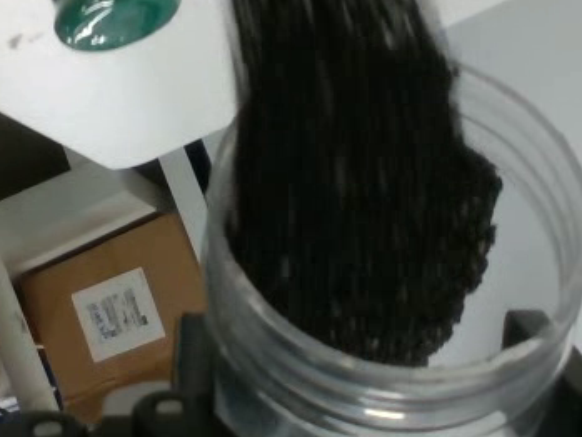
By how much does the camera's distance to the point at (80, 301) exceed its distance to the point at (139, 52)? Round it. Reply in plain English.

From the viewpoint, the point at (80, 301) is farther than the point at (139, 52) by approximately 72cm.

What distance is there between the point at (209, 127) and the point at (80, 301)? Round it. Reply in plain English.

The direct distance between the point at (209, 127) and the point at (80, 301) works out to 60cm.

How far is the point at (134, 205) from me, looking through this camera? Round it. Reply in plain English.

In camera coordinates, the point at (134, 205) has a depth of 120cm.

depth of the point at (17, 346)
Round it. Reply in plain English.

As far as I can tell, the point at (17, 346) is 103cm from the camera.

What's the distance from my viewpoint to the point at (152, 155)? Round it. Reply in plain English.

From the lens, the point at (152, 155) is about 76cm away.

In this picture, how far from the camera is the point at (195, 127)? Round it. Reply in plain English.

From where the picture was taken, the point at (195, 127) is about 74cm away.

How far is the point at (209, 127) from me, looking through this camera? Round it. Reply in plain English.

The camera sees the point at (209, 127) at a depth of 75cm.

